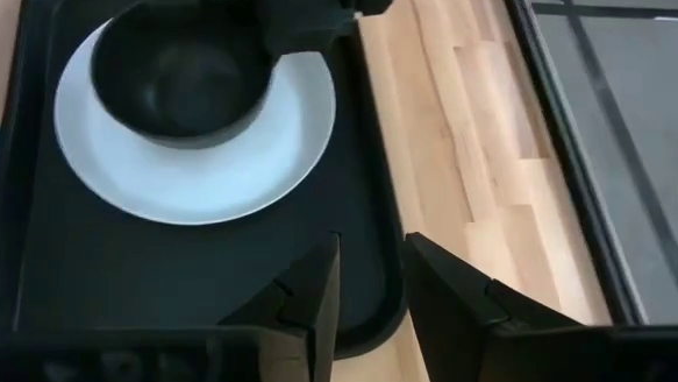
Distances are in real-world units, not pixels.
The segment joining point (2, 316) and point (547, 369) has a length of 0.40 metres.
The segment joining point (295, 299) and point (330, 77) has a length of 0.36 metres.
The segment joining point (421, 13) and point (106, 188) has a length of 0.42 metres.
